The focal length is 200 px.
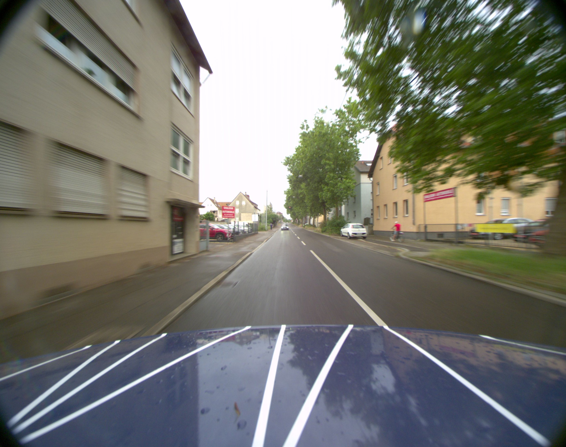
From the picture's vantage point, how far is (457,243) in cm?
1359

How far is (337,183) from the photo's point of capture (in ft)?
74.8

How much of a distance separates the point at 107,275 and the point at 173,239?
383cm

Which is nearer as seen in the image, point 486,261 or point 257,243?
point 486,261

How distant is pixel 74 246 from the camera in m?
4.13

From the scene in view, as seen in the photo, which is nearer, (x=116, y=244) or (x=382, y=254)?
(x=116, y=244)

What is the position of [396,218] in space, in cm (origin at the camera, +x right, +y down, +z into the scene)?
(1176, -80, 2088)

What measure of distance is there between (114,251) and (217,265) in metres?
3.40

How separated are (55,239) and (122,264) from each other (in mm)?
1715

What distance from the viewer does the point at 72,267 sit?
4.10 metres

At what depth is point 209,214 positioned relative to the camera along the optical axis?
6655 centimetres

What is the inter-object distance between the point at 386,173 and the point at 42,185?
83.9ft

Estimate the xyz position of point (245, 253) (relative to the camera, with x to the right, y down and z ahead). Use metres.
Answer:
(-2.19, 1.60, 11.42)

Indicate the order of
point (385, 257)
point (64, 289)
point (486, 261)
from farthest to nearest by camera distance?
point (385, 257)
point (486, 261)
point (64, 289)

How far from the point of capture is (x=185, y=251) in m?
9.43

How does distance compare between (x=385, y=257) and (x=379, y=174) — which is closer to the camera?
(x=385, y=257)

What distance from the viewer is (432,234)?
17587 mm

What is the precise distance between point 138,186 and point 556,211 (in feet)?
36.1

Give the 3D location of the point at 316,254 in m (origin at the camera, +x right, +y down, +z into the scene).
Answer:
(1.71, 1.53, 10.59)

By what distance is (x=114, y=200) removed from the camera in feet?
16.9

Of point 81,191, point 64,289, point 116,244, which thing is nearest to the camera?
point 64,289

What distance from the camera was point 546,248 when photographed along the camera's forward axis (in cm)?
483

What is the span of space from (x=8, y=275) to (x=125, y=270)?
90.9 inches
